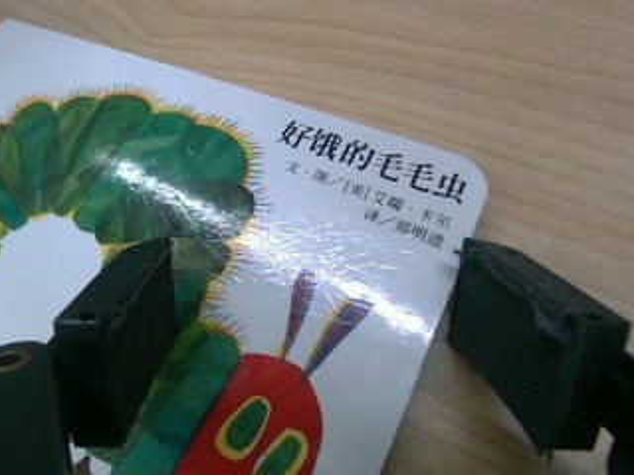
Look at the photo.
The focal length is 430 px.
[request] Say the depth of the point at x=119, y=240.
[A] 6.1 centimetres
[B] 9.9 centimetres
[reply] [B]
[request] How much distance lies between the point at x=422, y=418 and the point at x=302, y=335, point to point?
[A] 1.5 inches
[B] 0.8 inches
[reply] [A]
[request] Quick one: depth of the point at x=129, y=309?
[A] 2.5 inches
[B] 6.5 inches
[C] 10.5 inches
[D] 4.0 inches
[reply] [A]
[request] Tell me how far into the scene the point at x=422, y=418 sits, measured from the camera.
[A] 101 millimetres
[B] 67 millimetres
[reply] [A]
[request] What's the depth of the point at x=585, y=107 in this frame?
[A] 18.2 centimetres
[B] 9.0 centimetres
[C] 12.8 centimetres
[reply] [C]
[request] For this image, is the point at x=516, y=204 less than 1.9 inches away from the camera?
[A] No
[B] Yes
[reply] [A]
